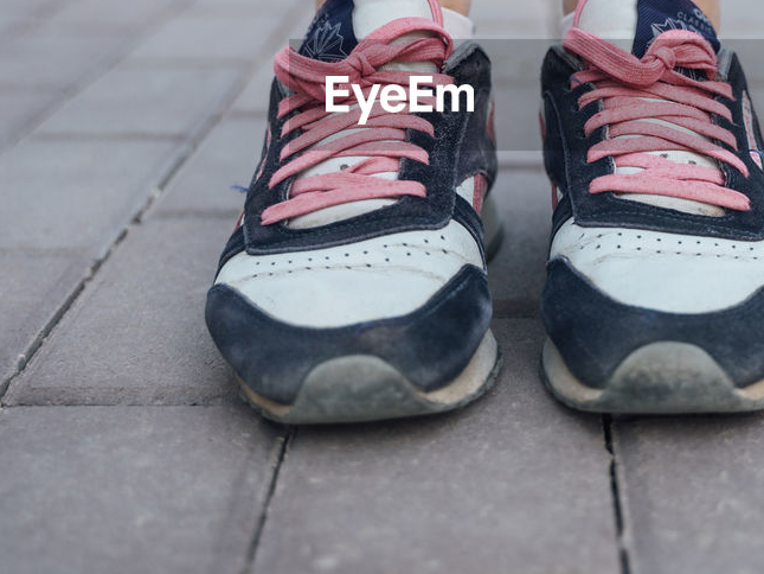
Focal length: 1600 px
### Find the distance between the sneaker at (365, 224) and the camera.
57.7 centimeters.

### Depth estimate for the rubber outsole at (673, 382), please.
54.4 centimeters.

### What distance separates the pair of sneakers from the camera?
58.4 centimeters.

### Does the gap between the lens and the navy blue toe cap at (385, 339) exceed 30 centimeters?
Yes.

